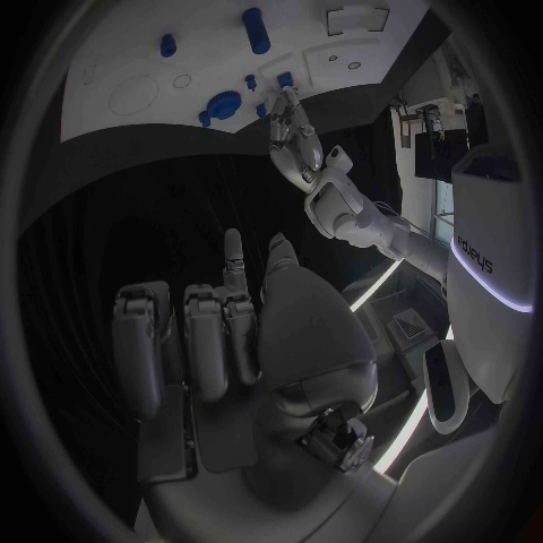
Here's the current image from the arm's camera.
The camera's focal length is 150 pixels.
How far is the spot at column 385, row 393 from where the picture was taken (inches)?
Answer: 64.9 inches
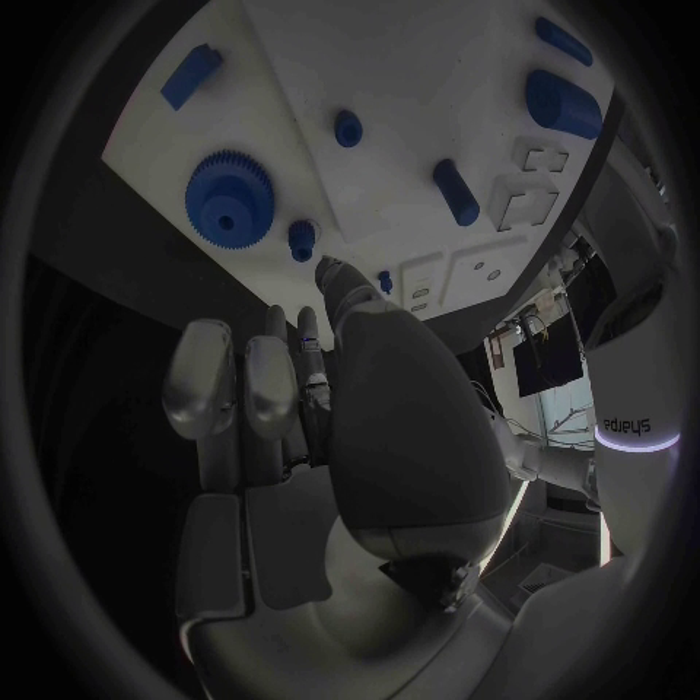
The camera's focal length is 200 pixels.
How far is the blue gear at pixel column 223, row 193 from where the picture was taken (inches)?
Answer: 3.4 inches
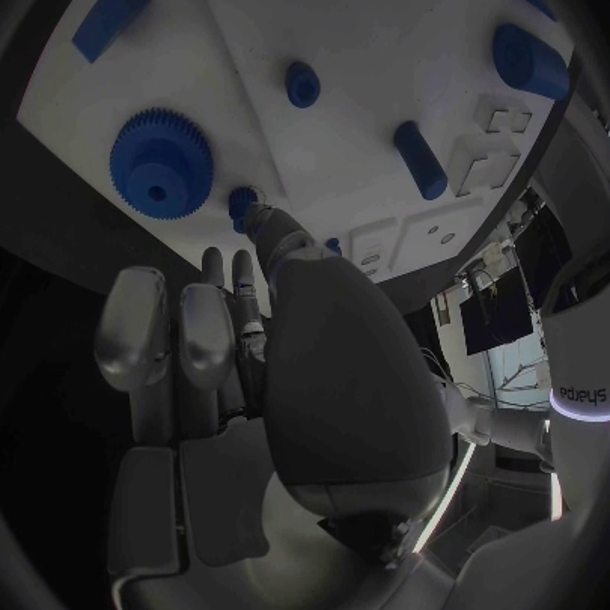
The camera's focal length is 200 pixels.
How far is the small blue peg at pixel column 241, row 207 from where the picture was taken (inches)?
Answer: 4.8 inches
